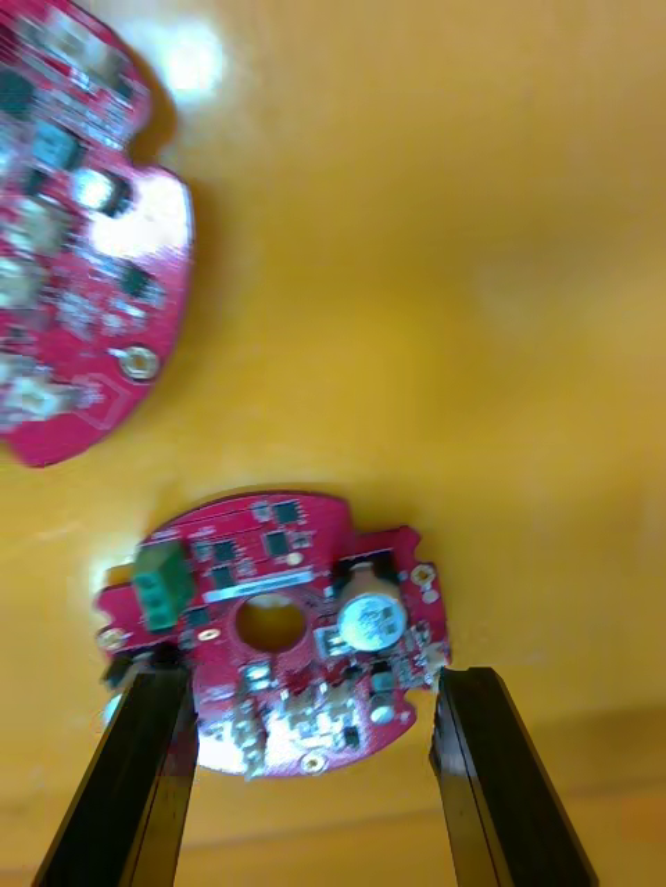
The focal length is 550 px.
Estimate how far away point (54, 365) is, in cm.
10.3
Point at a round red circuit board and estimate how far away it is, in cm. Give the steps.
Position in the image: (279, 622)
Opposite edges: (108, 654), (443, 614)
Size in pixels = sqrt((443 - 108)^2 + (654 - 614)^2) = 337 px
Real size: about 9.2 cm
Depth = focal length * real size / size in pixels = 550 * 9.2 / 337 = 15.0 cm
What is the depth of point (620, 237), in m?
0.114
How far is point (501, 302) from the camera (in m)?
0.118
